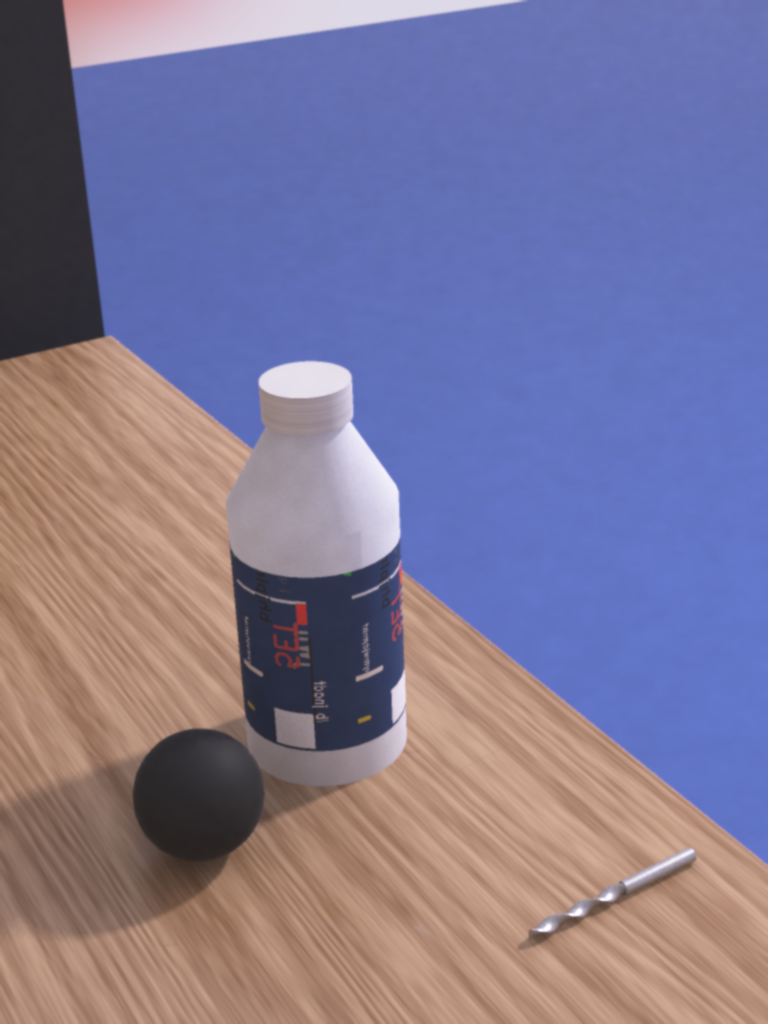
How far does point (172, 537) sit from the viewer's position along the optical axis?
2.349 ft

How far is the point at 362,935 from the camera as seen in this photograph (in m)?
0.486

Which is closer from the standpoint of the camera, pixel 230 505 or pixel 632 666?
pixel 230 505

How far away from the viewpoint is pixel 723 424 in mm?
2491

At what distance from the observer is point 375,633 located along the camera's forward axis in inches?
20.91

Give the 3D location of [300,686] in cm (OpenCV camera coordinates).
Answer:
(-2.8, 5.9, 53.3)

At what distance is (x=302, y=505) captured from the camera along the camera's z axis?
506 millimetres

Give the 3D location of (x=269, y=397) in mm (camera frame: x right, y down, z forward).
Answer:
(-36, -36, 503)

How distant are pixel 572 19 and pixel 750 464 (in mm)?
3445

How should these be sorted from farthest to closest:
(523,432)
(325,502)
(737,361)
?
(737,361)
(523,432)
(325,502)

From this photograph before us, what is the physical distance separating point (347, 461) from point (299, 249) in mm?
2871

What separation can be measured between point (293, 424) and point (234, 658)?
6.03 inches

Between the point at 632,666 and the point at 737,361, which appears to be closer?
the point at 632,666

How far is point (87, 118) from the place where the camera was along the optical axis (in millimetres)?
4399

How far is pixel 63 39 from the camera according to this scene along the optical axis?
903mm

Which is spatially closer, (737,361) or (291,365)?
(291,365)

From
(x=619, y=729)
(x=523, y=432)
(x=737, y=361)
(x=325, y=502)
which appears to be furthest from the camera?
(x=737, y=361)

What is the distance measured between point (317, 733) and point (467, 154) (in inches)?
139.33

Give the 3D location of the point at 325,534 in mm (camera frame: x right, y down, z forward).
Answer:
(-19, 7, 506)

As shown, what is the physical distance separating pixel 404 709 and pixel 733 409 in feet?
6.772

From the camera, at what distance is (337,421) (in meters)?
0.506

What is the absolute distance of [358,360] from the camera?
277.6 centimetres

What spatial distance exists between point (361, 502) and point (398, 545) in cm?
2.8
